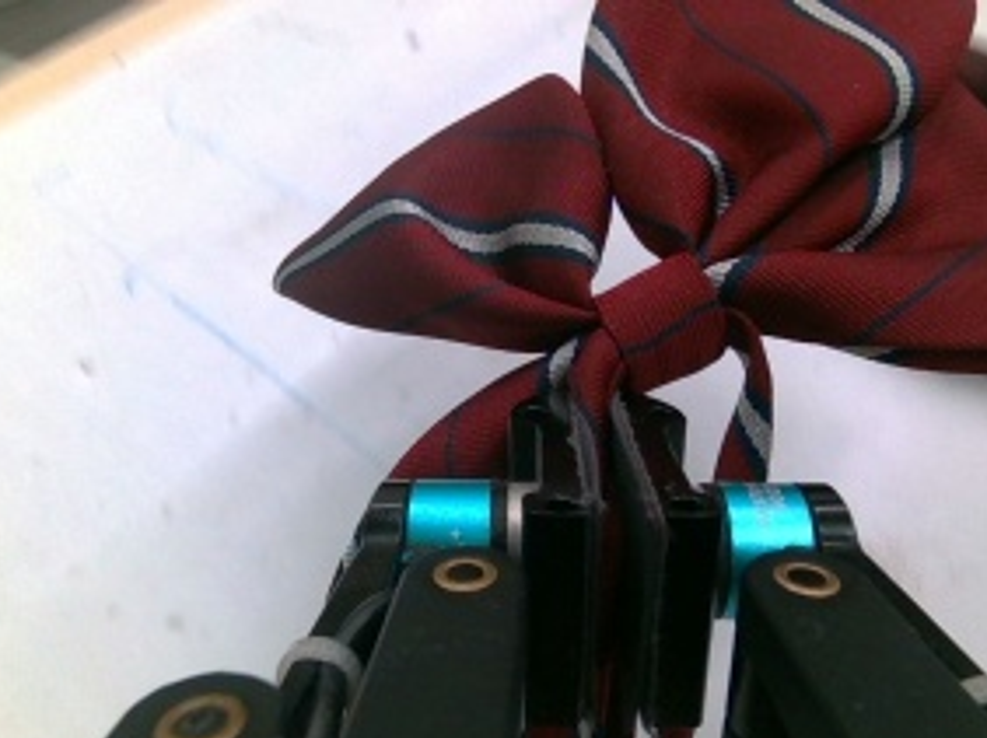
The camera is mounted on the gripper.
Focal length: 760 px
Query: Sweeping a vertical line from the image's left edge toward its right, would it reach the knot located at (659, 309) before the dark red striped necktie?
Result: yes
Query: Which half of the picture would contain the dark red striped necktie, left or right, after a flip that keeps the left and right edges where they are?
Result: right
